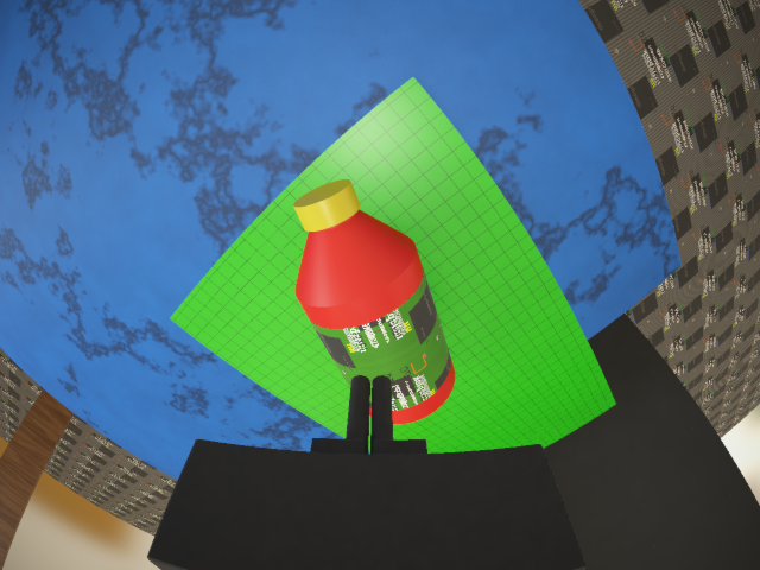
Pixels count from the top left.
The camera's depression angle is 58 degrees.
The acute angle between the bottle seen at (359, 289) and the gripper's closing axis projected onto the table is 70 degrees.
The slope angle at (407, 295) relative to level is 44 degrees.
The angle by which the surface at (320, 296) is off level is 46 degrees.
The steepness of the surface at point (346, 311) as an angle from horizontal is 8 degrees.
